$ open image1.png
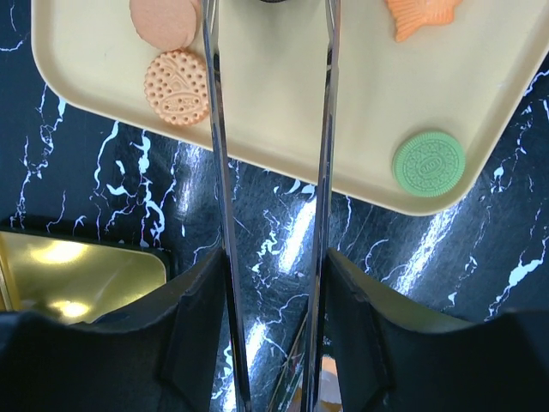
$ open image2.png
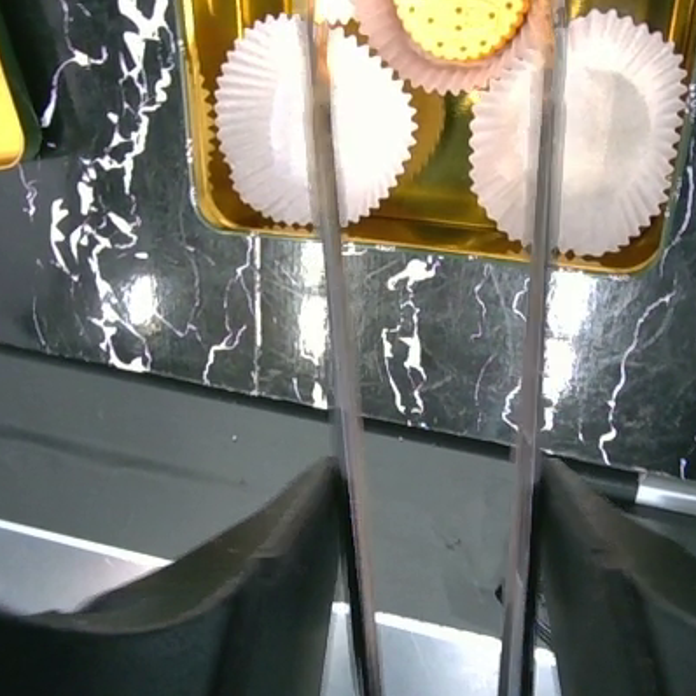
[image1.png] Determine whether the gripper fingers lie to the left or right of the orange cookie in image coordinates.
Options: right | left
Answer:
right
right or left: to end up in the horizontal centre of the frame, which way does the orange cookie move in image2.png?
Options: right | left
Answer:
left
